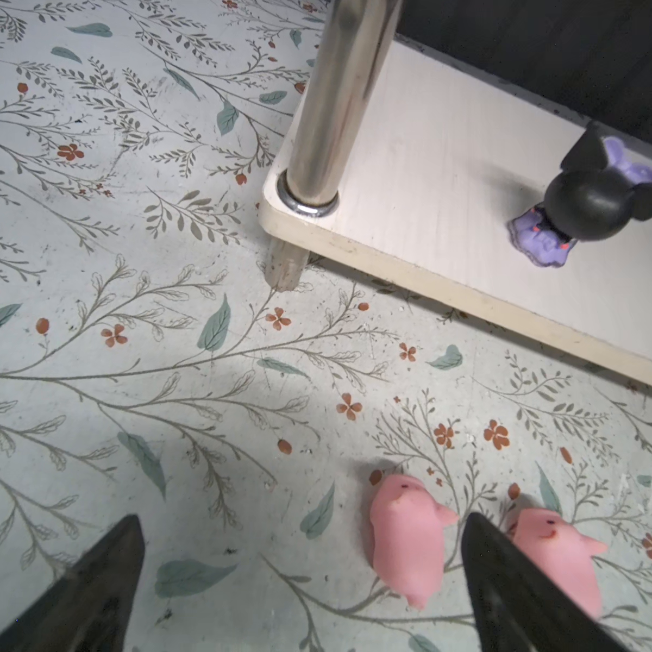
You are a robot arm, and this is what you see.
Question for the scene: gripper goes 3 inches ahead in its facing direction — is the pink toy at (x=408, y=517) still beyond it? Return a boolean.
false
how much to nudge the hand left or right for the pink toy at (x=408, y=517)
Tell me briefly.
Something like 1.9 inches right.
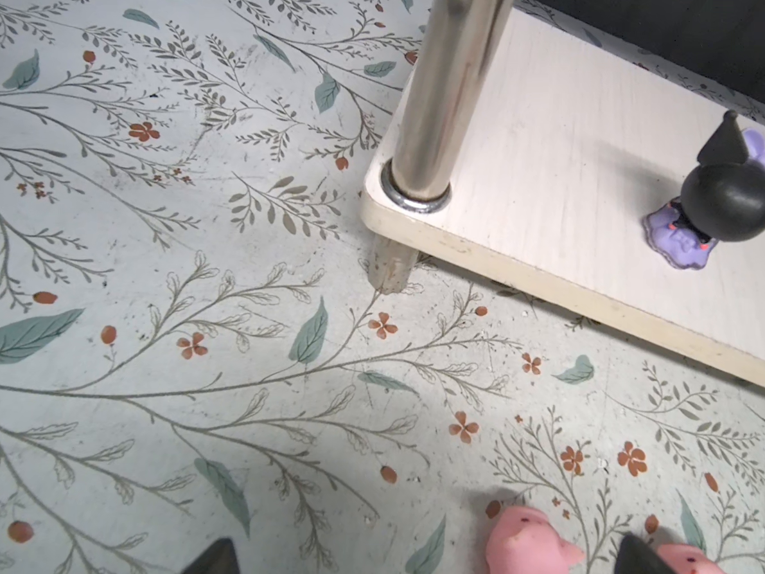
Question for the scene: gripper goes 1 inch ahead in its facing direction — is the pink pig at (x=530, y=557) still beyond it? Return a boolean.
true
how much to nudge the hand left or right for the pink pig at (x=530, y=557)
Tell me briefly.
Something like 1.6 inches right.
